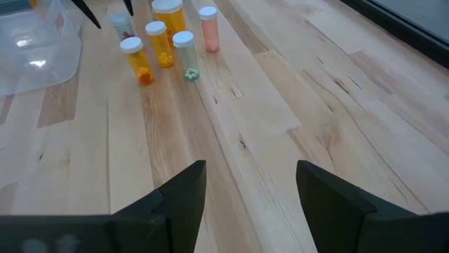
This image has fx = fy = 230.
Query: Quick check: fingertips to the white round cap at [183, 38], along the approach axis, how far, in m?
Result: 0.209 meters
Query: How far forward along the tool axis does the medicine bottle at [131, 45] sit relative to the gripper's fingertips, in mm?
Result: 204 millimeters
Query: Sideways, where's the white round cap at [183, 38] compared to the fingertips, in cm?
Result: 6.5 centimeters to the left
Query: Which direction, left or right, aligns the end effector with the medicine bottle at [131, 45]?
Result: left
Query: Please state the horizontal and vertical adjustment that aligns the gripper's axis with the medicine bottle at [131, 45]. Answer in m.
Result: 0.129 meters to the left; 0.054 meters up
